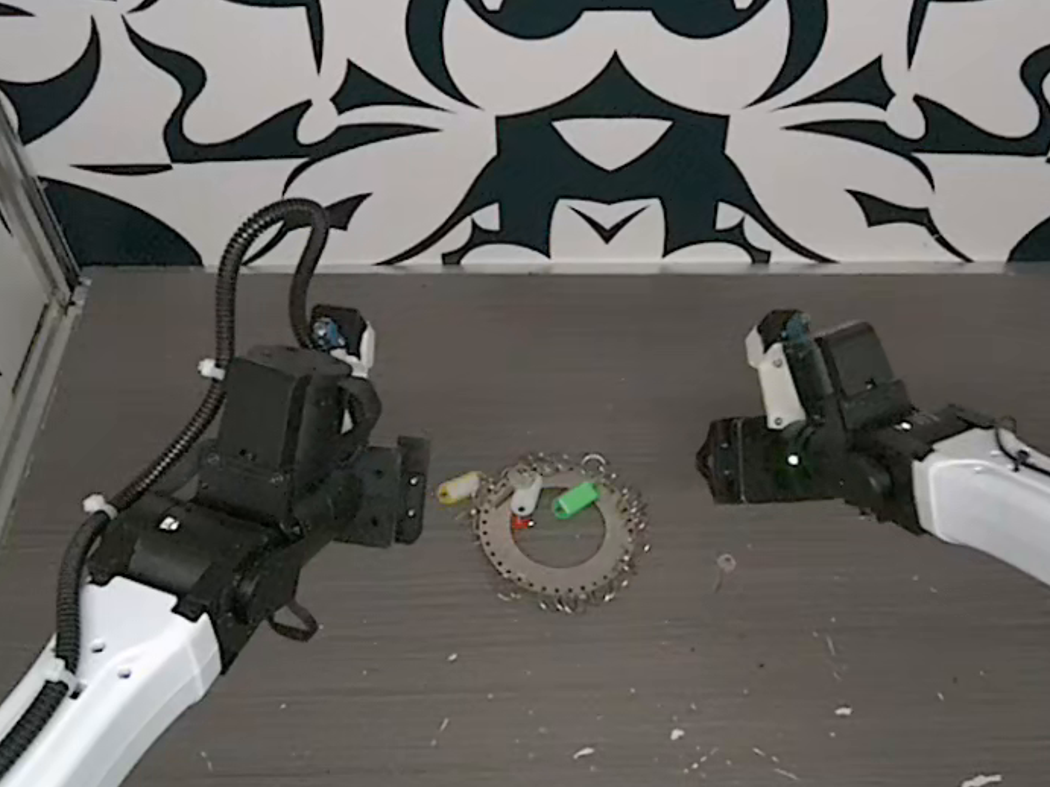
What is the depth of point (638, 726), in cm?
92.0
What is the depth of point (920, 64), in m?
1.089
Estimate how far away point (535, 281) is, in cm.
124.4
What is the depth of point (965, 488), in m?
0.655
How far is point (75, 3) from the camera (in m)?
1.027
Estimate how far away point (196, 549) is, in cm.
54.6
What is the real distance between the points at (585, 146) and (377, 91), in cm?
21.2
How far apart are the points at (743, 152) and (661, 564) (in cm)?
43.5
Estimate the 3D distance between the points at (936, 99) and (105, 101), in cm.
80.4
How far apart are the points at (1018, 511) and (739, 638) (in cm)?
39.0
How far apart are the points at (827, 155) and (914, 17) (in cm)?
16.4
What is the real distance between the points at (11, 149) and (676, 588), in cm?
76.8
